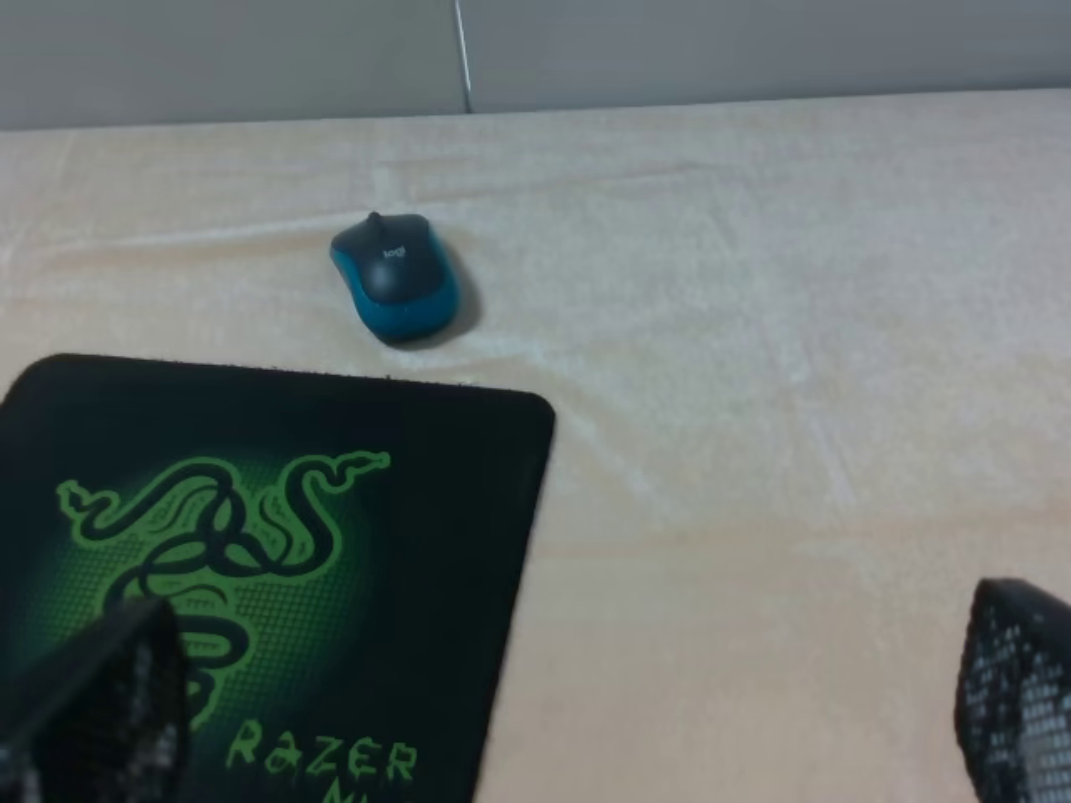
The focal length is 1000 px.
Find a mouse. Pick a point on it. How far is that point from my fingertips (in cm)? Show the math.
Where the fingertips would meet: pixel (571, 667), depth ~ 12.0 cm
Mouse: pixel (392, 260), depth ~ 51.0 cm
Forward = object depth - fingertip depth = 51.0 - 12.0 = 39.0 cm
Right of the fingertips ~ -7.6 cm
Down from the fingertips ~ -10.6 cm
Distance = sqrt(forward**2 + right**2 + down**2) = sqrt(39.0**2 + (-7.6)**2 + (-10.6)**2) = 41.1 cm
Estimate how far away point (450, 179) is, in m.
0.618
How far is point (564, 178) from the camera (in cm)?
61.3
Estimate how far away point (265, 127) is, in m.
0.664
